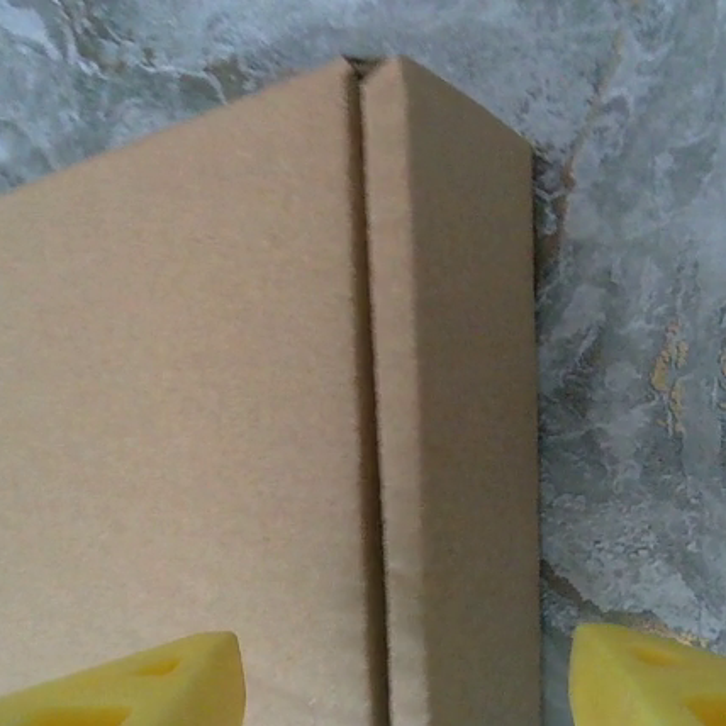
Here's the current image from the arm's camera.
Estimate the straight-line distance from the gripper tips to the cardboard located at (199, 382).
2.5in
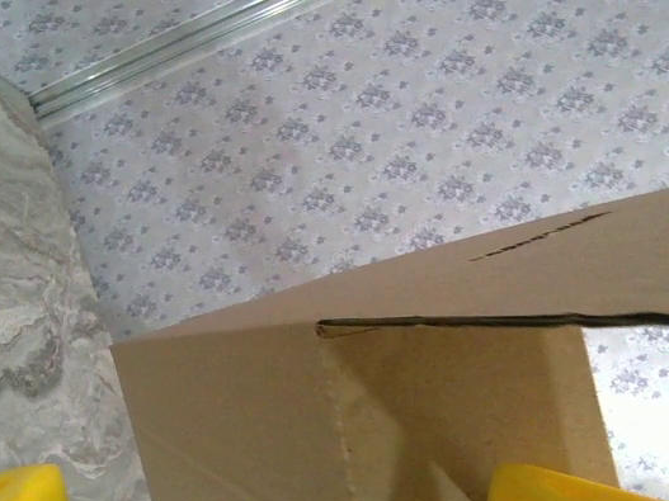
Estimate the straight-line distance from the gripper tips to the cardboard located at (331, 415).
1.4in
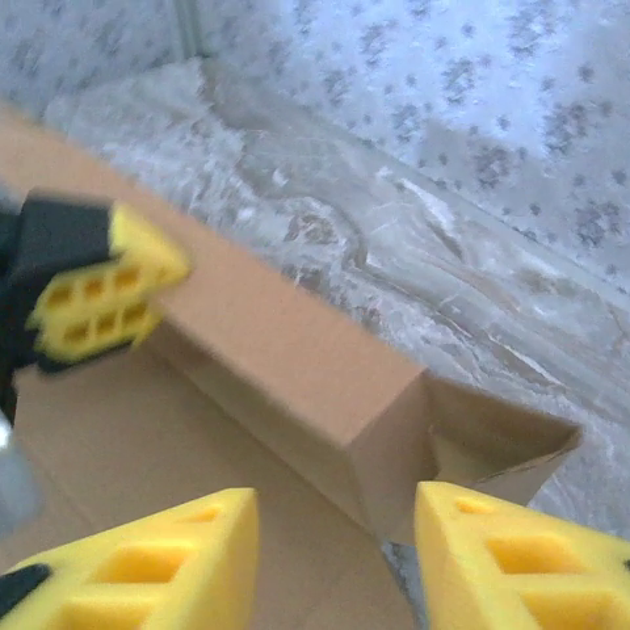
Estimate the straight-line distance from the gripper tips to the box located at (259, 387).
3.6in
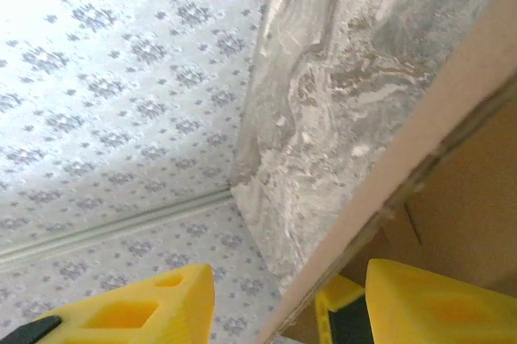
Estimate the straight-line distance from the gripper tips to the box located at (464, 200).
9.5in
